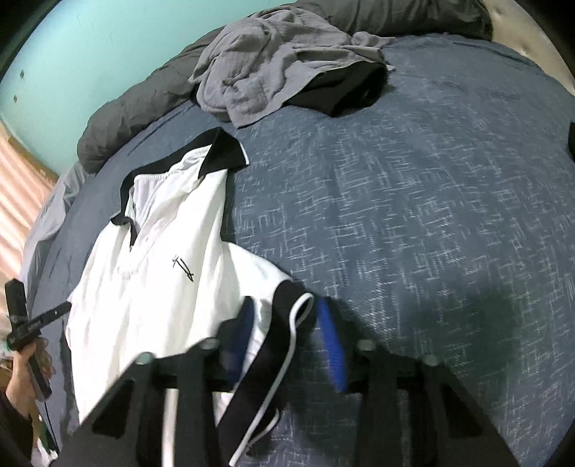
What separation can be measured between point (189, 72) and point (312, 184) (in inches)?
26.33

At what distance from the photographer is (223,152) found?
230 millimetres

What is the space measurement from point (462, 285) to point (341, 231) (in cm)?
8.9

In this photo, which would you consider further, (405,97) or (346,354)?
(405,97)

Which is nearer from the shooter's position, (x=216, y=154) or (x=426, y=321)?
(x=426, y=321)

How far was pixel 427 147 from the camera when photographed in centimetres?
15.3

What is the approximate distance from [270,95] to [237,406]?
37.6 centimetres

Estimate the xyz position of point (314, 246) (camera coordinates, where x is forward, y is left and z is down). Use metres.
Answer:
(0.152, -0.019, -0.001)

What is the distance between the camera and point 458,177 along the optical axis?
128mm

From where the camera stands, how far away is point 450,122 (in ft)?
0.51

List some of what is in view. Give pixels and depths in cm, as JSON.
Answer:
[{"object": "crumpled grey garment", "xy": [272, 61], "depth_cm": 29.7}, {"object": "black garment", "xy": [344, 90], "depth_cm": 21.1}]

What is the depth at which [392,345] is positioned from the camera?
0.10 m

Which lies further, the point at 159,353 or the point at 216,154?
the point at 216,154

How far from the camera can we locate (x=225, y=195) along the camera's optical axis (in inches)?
8.63

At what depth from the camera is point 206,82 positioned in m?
0.32

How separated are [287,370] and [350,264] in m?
0.08

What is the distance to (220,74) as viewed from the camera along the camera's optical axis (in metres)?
0.30

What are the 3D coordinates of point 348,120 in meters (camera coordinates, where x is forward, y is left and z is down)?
(0.212, -0.069, -0.141)
